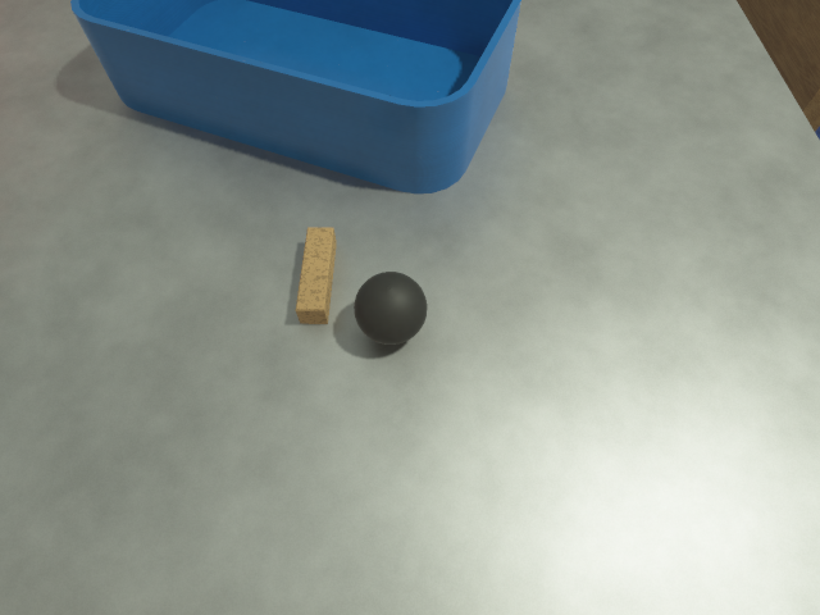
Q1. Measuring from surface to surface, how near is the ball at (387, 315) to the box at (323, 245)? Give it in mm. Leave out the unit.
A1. 19

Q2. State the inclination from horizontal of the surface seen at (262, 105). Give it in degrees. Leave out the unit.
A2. 90

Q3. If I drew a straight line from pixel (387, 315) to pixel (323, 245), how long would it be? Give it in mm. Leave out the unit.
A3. 80

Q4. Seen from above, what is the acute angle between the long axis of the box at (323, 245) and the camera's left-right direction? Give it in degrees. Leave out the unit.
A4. 89

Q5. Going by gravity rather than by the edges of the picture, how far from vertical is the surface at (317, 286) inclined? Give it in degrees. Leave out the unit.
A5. 90

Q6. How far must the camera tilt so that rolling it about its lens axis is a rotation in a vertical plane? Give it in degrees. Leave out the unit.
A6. 59

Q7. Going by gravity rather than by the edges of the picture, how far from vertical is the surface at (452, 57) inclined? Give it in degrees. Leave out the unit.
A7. 89

